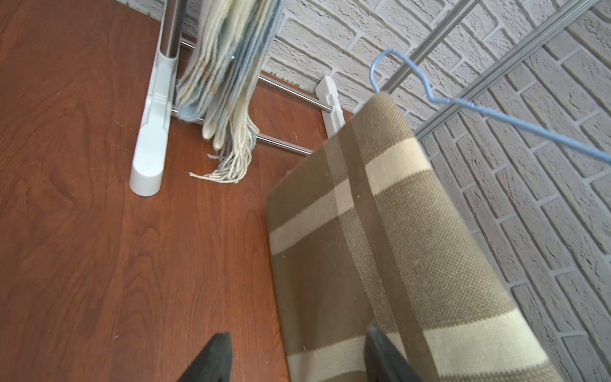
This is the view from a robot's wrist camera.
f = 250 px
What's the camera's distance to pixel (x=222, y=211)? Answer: Approx. 35.8 centimetres.
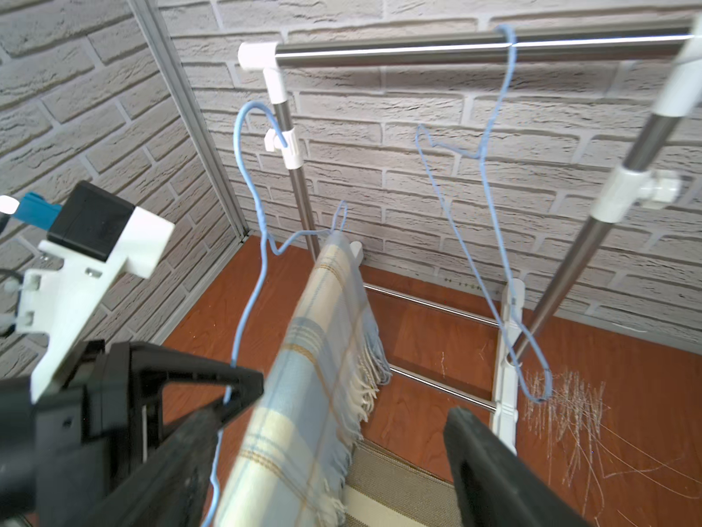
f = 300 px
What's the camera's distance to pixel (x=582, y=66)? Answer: Approx. 39.9 centimetres.
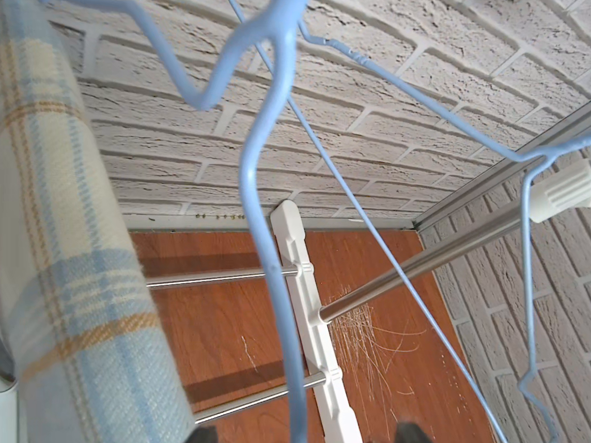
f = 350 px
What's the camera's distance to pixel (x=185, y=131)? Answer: Approx. 40.6 centimetres.
